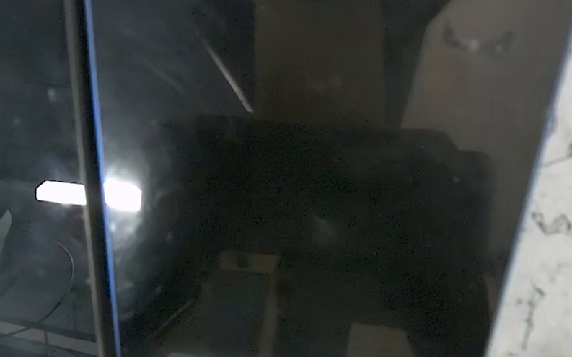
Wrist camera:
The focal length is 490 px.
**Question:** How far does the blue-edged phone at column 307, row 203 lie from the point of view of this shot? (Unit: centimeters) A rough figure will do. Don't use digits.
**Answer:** Eight centimetres.

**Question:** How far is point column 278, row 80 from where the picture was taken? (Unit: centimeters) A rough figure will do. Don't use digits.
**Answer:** Seven centimetres.

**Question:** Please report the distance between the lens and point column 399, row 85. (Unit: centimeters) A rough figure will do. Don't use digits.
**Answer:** Seven centimetres.

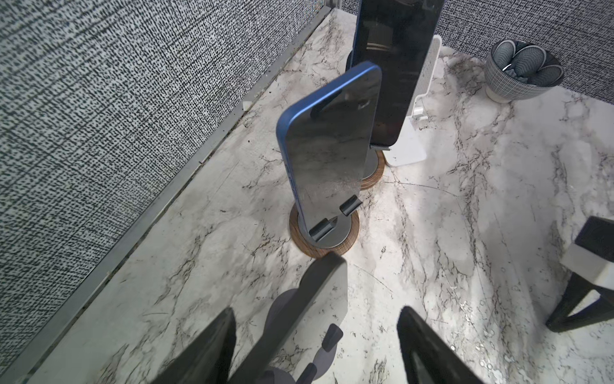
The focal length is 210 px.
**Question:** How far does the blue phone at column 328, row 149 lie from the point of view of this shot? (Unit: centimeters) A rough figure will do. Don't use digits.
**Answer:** Fourteen centimetres.

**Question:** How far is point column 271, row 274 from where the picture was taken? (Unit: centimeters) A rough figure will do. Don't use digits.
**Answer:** Twenty-six centimetres.

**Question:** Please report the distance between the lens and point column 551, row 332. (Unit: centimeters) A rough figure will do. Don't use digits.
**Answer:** Twenty-five centimetres.

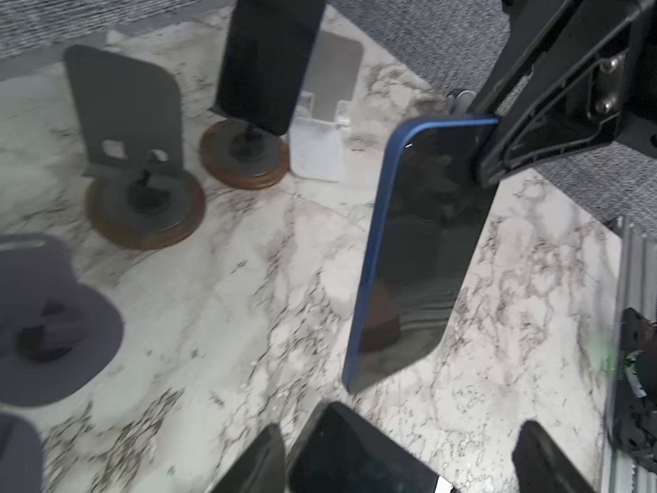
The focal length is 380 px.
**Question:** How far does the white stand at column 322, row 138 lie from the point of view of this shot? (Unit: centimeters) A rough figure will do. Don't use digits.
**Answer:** Forty-eight centimetres.

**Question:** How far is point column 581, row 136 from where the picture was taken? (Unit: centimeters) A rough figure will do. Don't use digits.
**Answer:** Sixteen centimetres.

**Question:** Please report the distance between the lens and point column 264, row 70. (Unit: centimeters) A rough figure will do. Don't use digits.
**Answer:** Thirty-six centimetres.

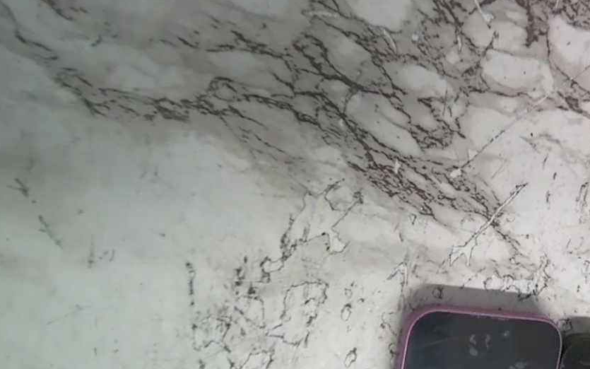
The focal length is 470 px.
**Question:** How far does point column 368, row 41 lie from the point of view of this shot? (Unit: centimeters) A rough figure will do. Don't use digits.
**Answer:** Eighteen centimetres.

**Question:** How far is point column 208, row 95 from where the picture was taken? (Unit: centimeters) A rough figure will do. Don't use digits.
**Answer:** Eighteen centimetres.

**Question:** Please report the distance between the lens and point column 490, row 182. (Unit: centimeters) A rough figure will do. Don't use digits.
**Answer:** Eighteen centimetres.

